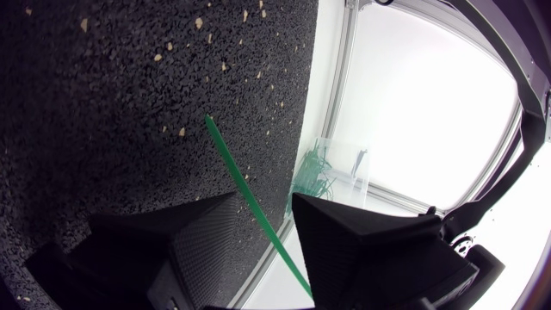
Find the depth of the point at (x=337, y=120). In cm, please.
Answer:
Roughly 69.0 cm
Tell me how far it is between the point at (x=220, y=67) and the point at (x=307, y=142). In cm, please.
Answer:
Roughly 43.0 cm
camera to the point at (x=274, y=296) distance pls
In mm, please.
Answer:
Roughly 449 mm
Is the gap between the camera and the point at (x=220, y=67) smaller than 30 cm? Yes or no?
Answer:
Yes
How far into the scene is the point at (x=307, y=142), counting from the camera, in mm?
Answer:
Roughly 512 mm
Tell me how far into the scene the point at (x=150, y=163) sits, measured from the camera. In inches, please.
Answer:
Roughly 3.2 in
